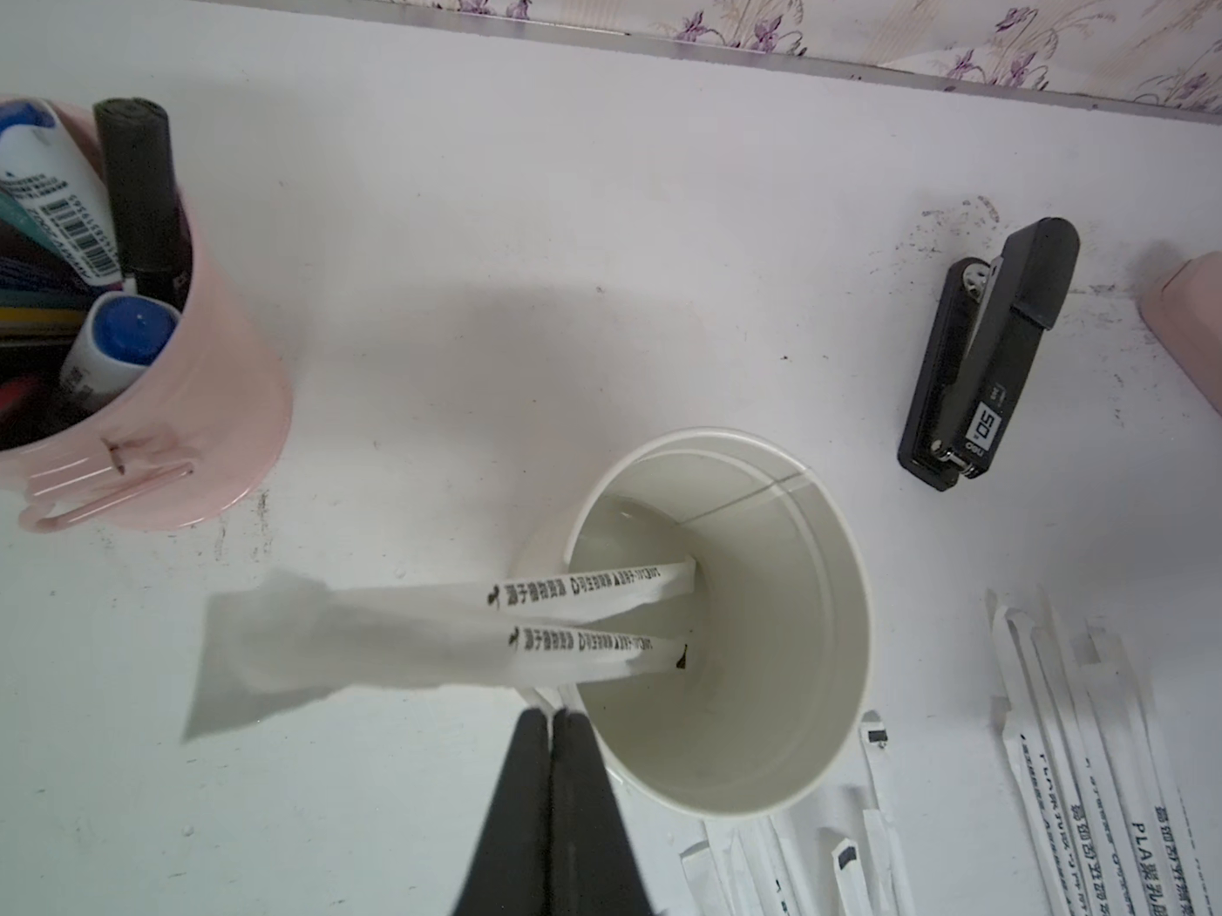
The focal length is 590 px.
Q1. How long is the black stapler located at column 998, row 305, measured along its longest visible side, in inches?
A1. approximately 5.8 inches

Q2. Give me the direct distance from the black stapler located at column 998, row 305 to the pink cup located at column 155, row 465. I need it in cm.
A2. approximately 38.8 centimetres

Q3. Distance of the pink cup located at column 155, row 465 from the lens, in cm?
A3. approximately 16.6 centimetres

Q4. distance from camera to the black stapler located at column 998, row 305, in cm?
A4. approximately 31.9 centimetres

